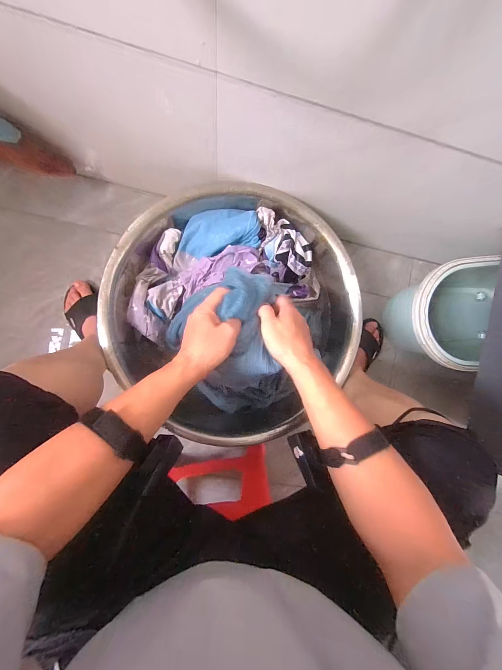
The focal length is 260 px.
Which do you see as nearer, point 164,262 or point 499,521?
point 164,262

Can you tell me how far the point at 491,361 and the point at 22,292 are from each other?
110.3 cm

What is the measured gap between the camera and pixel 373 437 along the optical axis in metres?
0.292

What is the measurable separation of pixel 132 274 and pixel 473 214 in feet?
2.590

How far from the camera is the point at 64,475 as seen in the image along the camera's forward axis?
234mm

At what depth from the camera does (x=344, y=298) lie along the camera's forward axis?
2.087 ft

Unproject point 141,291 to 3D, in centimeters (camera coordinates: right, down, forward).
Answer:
(-24.7, -9.9, 59.5)

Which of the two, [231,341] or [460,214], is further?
[460,214]

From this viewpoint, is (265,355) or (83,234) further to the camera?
(83,234)

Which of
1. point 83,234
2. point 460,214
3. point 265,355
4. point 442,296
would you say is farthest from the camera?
point 442,296

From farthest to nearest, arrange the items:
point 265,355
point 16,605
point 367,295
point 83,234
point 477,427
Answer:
point 367,295, point 83,234, point 477,427, point 265,355, point 16,605

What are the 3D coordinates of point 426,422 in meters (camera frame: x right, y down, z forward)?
(0.241, 0.121, 0.361)

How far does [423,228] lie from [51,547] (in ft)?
2.967

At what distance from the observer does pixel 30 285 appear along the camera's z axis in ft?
2.271

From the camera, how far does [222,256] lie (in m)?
0.598

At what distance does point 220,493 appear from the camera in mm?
702

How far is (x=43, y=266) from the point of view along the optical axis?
0.693 meters

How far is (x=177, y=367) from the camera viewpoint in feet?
1.039

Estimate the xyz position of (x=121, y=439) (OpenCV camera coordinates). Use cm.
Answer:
(-13.3, 10.7, 27.0)

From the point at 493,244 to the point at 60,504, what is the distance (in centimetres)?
87.2

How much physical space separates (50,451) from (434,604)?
345 millimetres

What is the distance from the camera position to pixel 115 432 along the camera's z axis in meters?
0.266

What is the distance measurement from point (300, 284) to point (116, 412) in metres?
0.526
